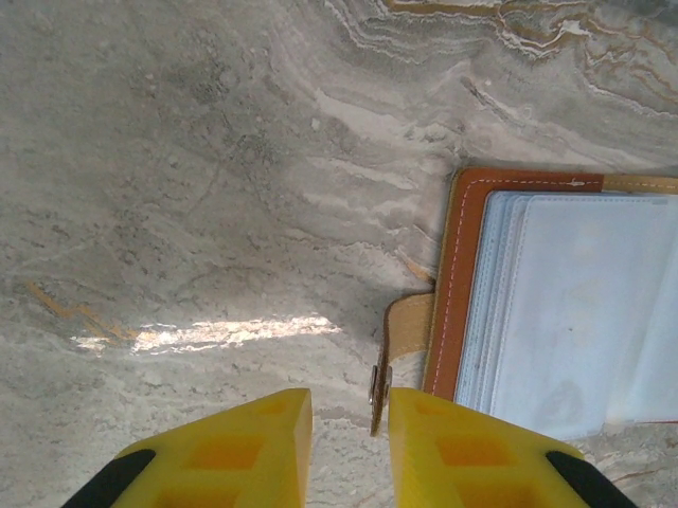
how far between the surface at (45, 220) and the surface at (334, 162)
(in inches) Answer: 2.9 inches
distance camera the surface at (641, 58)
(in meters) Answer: 0.134 meters
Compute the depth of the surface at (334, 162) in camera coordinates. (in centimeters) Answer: 11.6 centimeters
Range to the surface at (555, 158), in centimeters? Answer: 13.7 centimeters
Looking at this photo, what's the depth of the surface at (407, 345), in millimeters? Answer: 140 millimeters
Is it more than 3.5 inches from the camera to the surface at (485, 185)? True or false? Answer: True
